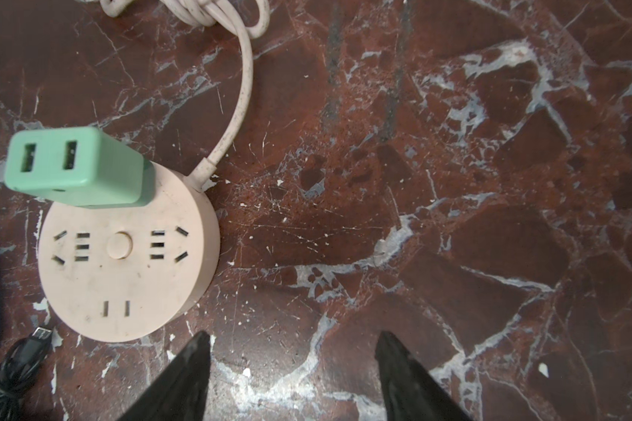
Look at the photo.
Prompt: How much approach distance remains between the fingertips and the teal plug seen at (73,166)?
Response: About 1.6 inches, forward only.

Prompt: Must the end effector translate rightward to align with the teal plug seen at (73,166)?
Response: Nope

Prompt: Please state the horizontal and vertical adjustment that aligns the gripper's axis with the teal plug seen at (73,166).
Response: It's 3.6 inches left and 2.0 inches up in the gripper's frame.

